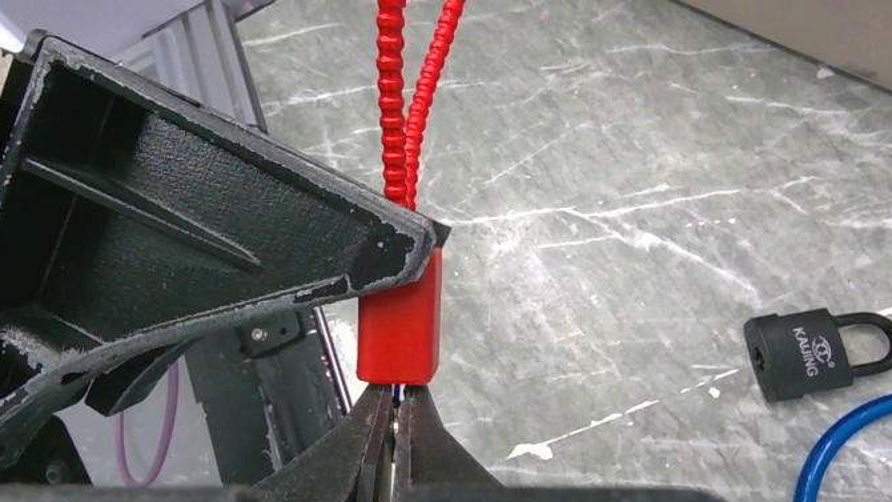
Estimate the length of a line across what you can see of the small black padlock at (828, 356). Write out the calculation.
True size ≈ 5.1 cm
Edges: (817, 309), (836, 387)
Apparent size = √((836 - 817)² + (387 - 309)²) = 80 px
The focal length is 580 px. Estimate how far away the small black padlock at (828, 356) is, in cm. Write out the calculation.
Depth = focal length · true size / apparent size = 580 · 5.1 / 80 = 37.0 cm
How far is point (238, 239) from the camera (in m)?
0.123
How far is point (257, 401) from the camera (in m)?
0.486
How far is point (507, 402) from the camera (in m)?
0.437
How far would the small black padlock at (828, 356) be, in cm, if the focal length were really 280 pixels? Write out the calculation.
Depth = focal length · true size / apparent size = 280 · 5.1 / 80 = 17.9 cm
